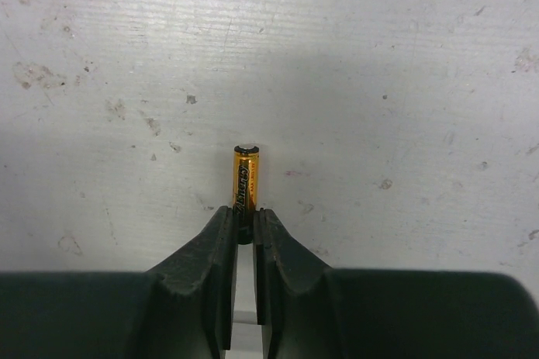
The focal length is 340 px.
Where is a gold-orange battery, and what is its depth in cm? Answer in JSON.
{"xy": [246, 151], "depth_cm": 14.1}
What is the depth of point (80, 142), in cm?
15.0
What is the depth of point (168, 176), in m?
0.154
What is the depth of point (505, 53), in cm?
13.5
